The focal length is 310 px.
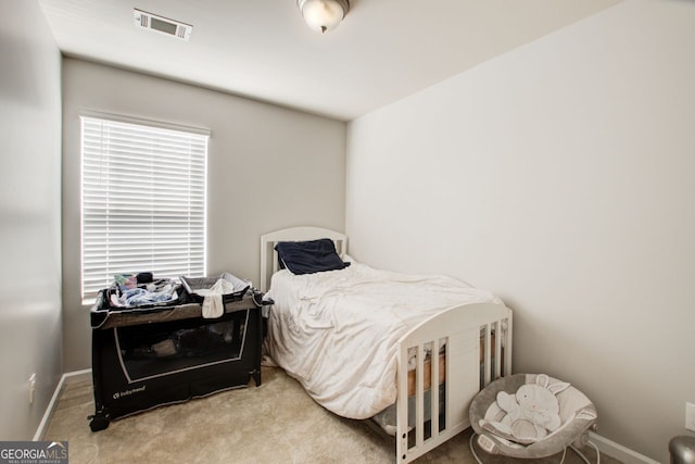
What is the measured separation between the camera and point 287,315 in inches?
104

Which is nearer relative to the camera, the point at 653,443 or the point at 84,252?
the point at 653,443

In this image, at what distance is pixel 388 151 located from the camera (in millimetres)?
3230

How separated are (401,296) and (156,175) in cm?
227

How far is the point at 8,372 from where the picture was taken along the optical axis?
133cm

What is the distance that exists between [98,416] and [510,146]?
3.13 m

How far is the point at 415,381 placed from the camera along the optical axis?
162 cm

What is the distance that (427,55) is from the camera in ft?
7.37

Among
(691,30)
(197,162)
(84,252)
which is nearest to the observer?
(691,30)

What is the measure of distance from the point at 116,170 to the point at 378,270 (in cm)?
247

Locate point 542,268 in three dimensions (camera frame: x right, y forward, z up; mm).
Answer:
(1262, 2029, -239)

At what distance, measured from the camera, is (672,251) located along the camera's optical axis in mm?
1548

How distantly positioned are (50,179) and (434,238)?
281 centimetres

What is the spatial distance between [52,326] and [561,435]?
3.03 m

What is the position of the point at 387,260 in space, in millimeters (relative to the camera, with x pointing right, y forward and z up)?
(410, 3246, -292)

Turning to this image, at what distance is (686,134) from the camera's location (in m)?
1.51

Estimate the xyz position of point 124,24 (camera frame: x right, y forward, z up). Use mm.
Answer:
(-1396, 1961, 1298)

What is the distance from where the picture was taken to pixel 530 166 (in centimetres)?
209

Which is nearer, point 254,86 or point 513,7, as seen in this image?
point 513,7

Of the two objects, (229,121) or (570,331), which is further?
(229,121)

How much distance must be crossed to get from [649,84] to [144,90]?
3.40 metres

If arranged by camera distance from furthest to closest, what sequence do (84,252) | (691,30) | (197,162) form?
(197,162), (84,252), (691,30)

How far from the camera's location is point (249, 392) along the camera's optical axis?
2.29 metres
